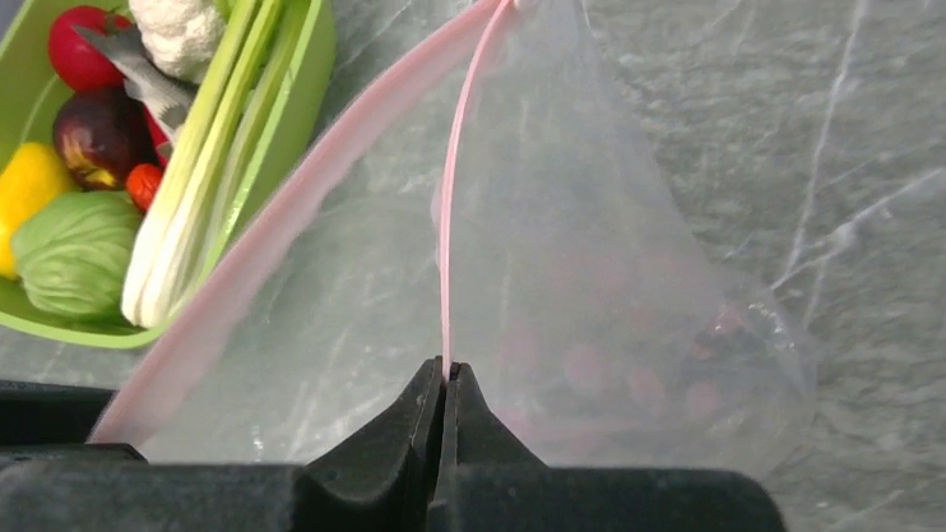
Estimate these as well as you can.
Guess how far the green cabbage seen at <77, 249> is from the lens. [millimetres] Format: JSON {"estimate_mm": 393}
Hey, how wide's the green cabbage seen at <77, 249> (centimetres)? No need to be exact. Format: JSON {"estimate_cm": 8}
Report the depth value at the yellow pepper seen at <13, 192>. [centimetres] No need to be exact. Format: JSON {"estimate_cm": 45}
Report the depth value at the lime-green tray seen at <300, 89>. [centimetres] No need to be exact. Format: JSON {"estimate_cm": 42}
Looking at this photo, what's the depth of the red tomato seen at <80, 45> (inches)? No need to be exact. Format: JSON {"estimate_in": 18}
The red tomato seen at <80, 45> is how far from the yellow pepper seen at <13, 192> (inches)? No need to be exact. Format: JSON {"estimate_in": 5}
